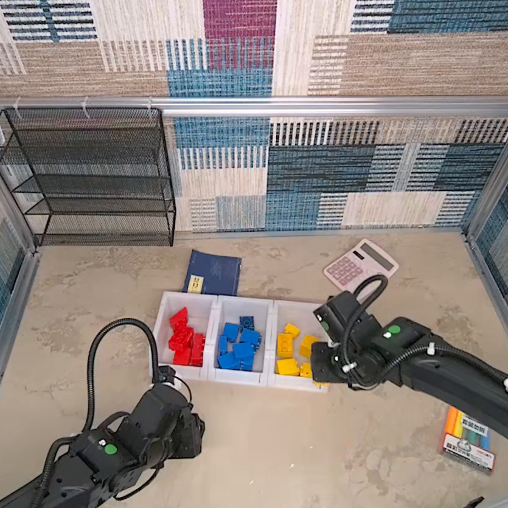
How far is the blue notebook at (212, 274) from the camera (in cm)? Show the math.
Real size ≈ 13.0 cm
Opposite edges: (186, 269), (239, 279)
Apparent size = √((239 − 186)² + (279 − 269)²) = 54 px
Focal length ≈ 460 px
Distance = focal length × real size / apparent size = 460 × 13.0 / 54 = 110.7 cm
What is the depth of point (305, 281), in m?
1.128
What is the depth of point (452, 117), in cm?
101.9
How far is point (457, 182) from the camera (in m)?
1.158
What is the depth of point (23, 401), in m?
0.957
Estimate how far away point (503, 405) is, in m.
0.488
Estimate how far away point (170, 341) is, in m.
0.947
